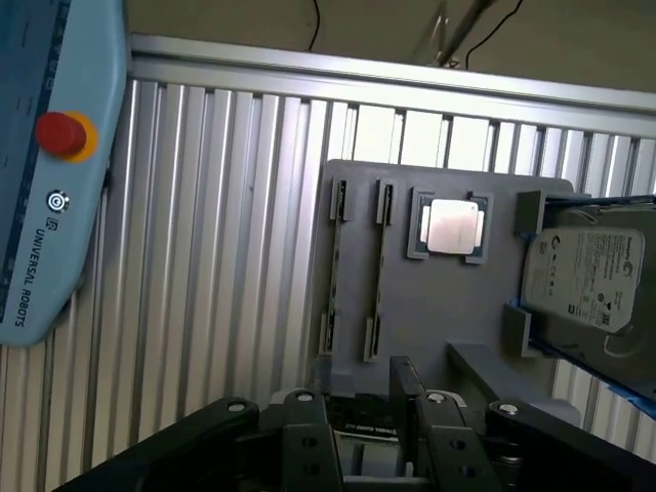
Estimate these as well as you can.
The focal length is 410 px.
Operator: Give the depth of the spot at (x=43, y=238) relative to the camera. Roughly is fine.
Robot: 30 centimeters
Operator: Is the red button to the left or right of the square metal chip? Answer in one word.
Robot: Left
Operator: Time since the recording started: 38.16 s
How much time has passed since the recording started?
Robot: 38.16 s have passed since the recording started.
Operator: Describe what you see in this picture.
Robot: Your black gripper is over a ridged metal table with a gray fixture holding computer parts such as a processor chip, two thin upright boards and a hard drive, and a blue Universal Robots control pendant lies at the left.
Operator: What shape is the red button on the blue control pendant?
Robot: The red button is round.
Operator: Report the depth value at the gray holder @ (x=429, y=319). Roughly is fine.
Robot: 34 centimeters
